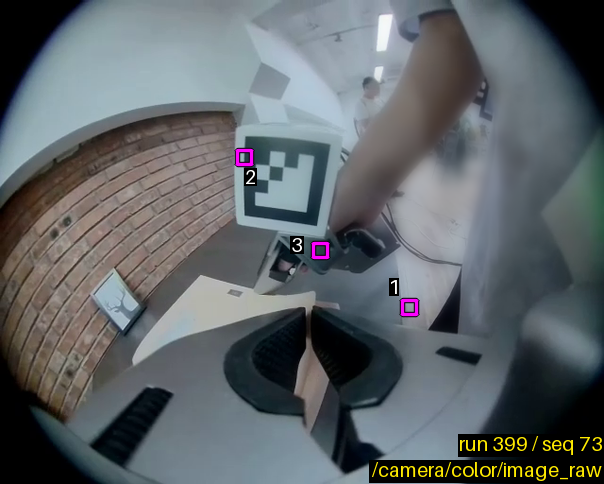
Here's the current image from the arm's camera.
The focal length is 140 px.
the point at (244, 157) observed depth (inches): 2.8
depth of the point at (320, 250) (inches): 4.3
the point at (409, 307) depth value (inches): 27.6
